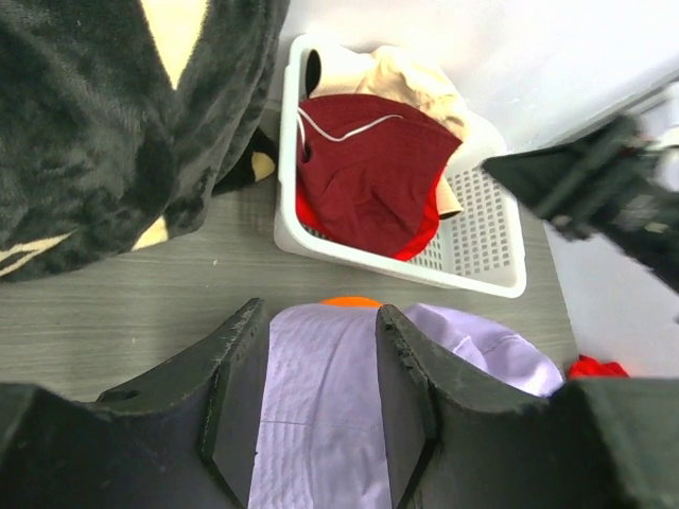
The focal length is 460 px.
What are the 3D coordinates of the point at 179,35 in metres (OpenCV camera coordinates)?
(-0.083, -0.114, 0.235)

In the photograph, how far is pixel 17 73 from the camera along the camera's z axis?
0.199 meters

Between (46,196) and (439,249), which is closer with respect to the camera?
(46,196)

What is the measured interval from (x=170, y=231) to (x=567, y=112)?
0.669m

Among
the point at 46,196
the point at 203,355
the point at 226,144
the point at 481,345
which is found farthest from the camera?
the point at 226,144

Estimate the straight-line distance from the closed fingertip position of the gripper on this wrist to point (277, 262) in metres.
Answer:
0.375

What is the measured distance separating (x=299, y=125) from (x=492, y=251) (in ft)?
1.026

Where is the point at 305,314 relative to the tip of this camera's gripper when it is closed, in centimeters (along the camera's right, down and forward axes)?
(-1.7, 2.2, 16.1)

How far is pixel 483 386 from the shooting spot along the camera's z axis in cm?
7.9

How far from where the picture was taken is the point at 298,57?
19.26 inches

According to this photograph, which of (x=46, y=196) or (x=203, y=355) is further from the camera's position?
(x=46, y=196)

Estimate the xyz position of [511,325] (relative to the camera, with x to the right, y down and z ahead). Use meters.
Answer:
(0.267, 0.109, 0.716)

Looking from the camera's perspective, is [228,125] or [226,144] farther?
[226,144]

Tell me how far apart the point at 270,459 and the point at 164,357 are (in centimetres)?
20.3

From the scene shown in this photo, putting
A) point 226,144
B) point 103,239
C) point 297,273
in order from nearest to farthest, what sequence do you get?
point 103,239 < point 226,144 < point 297,273

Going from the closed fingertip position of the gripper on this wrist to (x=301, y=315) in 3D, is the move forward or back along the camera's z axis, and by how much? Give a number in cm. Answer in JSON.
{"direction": "forward", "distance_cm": 16.1}

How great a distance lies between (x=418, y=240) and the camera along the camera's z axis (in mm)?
619

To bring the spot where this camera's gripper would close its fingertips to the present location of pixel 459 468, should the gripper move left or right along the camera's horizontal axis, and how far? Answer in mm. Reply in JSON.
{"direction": "right", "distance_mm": 22}

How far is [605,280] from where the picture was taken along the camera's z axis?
78.4 centimetres

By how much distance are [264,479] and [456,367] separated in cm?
20.9

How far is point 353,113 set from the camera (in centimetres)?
56.1

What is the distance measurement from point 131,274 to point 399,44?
1.313ft

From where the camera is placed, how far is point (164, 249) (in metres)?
0.452

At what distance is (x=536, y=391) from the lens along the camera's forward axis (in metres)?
0.240

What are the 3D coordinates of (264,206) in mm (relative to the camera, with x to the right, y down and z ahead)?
(-88, -56, 534)

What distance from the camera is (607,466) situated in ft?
0.107

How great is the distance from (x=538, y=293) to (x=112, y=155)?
2.342 feet
